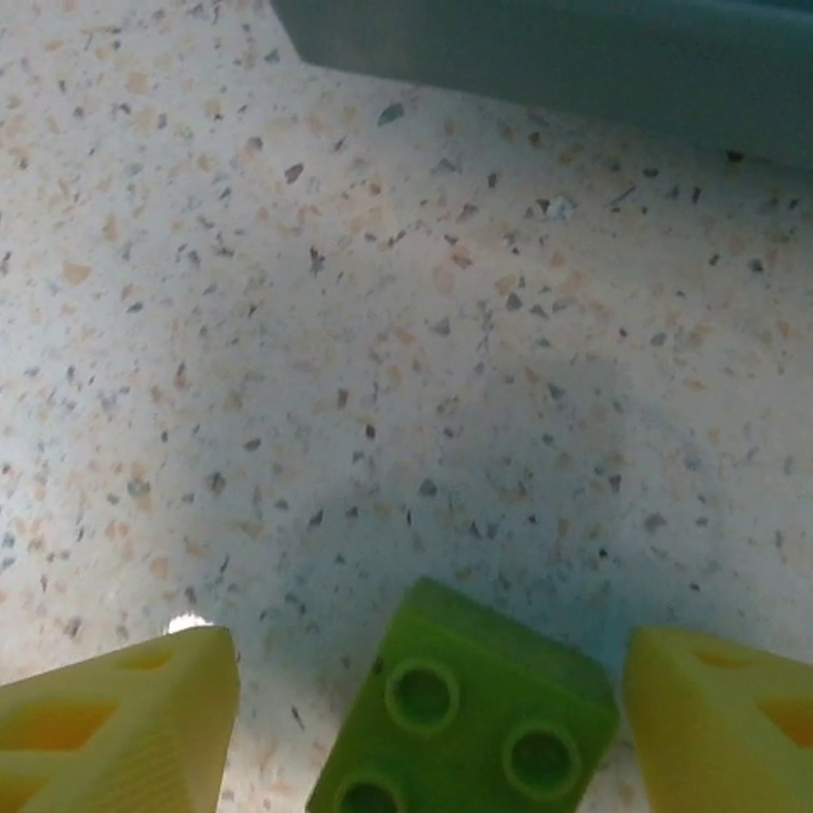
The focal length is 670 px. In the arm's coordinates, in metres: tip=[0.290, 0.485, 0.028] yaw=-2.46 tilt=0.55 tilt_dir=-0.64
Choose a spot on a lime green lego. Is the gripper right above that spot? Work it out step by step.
Lime green lego: pixel (468, 712)
Spot straight below the gripper: (429, 659)
Offset right in the image ≈ 0.006 m
Offset up in the image ≈ -0.004 m
Image right, in the arm's axes = (cos(yaw), sin(yaw)) = (cos(-2.46), sin(-2.46)) = (-0.777, -0.630)
Image up, in the arm's axes = (-sin(yaw), cos(yaw)) = (0.630, -0.777)
Move = offset right × image right + offset up × image up = 0.006 × (-0.777, -0.630) + (-0.004) × (0.630, -0.777) = (-0.007, -0.001) m
New position = tip + move = (0.290, 0.485) + (-0.007, -0.001) = (0.283, 0.484) m
Distance to move = √((-0.007)² + (-0.001)²) = 0.007 m
Lined up (within 0.02 m)? 0.007 < 0.02, so yes
